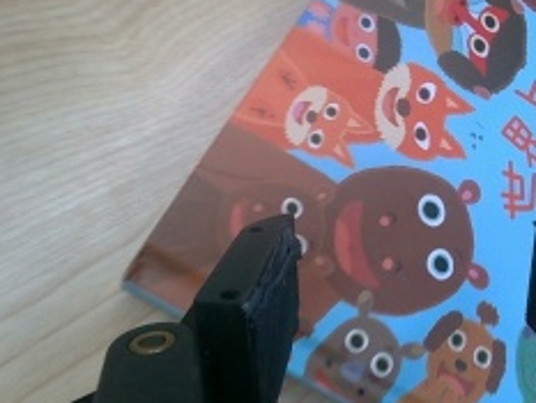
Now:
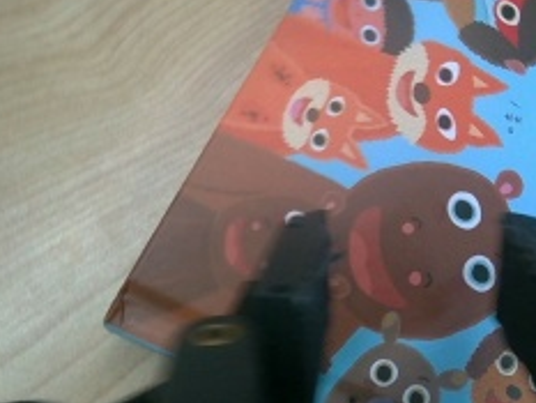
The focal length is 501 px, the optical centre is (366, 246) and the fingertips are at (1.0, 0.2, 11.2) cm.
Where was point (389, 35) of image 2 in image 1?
[380, 55]
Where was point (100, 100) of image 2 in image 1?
[117, 82]
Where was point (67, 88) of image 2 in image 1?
[87, 68]
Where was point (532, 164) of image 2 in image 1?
[489, 177]
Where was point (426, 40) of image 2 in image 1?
[410, 62]
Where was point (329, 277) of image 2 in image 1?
[315, 258]
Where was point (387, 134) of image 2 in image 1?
[372, 140]
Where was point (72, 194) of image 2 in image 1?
[88, 165]
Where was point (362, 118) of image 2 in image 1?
[352, 124]
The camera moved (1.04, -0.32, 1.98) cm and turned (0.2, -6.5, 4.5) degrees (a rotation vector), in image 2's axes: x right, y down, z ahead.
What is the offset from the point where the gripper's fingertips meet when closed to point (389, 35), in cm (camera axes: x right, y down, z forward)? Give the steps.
In image 1: (380, 55)
Lens distortion: small
Corrected for the turn = (380, 55) rotated by (-0.2, 6.5, -4.5) degrees = (422, 53)
Disparity in x = 422 − 389 = 33 px
Pixels from centre = 422 − 366 = 56 px
Depth = (focal length × move right − pixels from centre × move ahead) / disparity = (501 × 1.04 − 56 × 1.98) / 33 = (521.04 − 110.88) / 33 = 410.16 / 33 = 12.4 cm
Right of the camera = (x − centre x) × depth / focal length = (389 − 366) × 12.4 / 501 = 0.6 cm
Down from the camera = (y − centre y) × depth / focal length = (35 − 246) × 12.4 / 501 = -5.2 cm
Offset = (right, down, depth) − fingertips = (0.6, -5.2, 12.4) − (1.0, 0.2, 11.2) = (-0.4, -5.4, 1.2) cm
Between the fingers? no
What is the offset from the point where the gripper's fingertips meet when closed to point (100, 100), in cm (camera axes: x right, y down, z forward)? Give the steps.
In image 1: (117, 82)
Lens distortion: small
Corrected for the turn = (117, 82) rotated by (-0.2, 6.5, -4.5) degrees = (173, 109)
Disparity in x = 173 − 100 = 73 px
Pixels from centre = 173 − 366 = -193 px
Depth = (focal length × move right − pixels from centre × move ahead) / disparity = (501 × 1.04 − (-193) × 1.98) / 73 = (521.04 − (-382.14)) / 73 = 903.18 / 73 = 12.4 cm
Right of the camera = (x − centre x) × depth / focal length = (100 − 366) × 12.4 / 501 = -6.6 cm
Down from the camera = (y − centre y) × depth / focal length = (100 − 246) × 12.4 / 501 = -3.6 cm
Offset = (right, down, depth) − fingertips = (-6.6, -3.6, 12.4) − (1.0, 0.2, 11.2) = (-7.6, -3.8, 1.2) cm
Between the fingers? no
